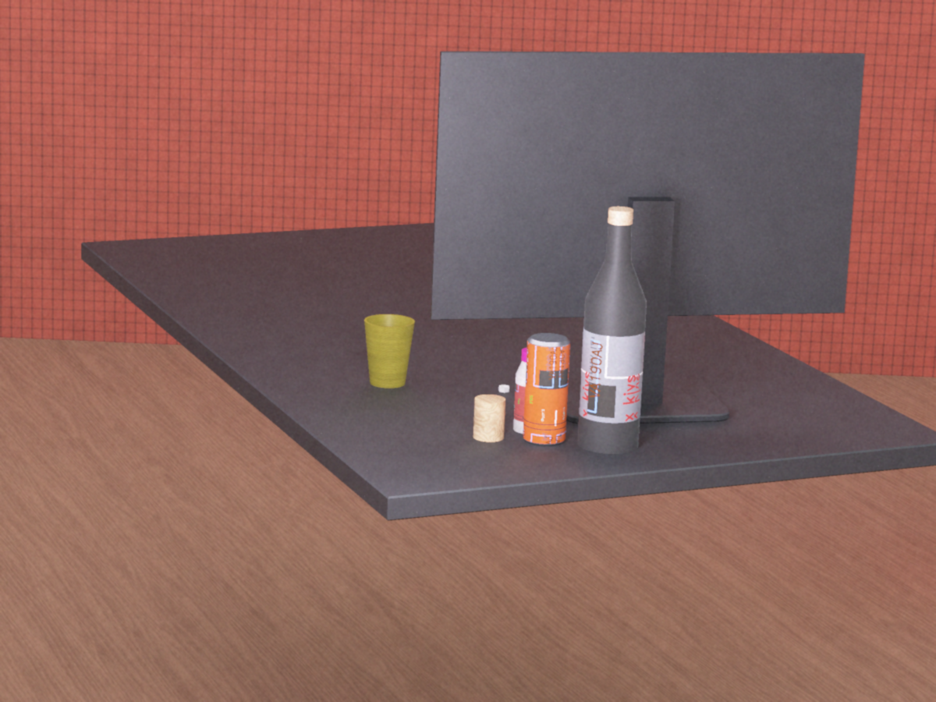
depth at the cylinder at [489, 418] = 11.2 feet
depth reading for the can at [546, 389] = 11.1 feet
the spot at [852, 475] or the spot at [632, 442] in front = The spot at [632, 442]
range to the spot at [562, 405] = 11.1 feet
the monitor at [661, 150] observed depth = 11.5 feet
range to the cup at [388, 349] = 11.8 feet
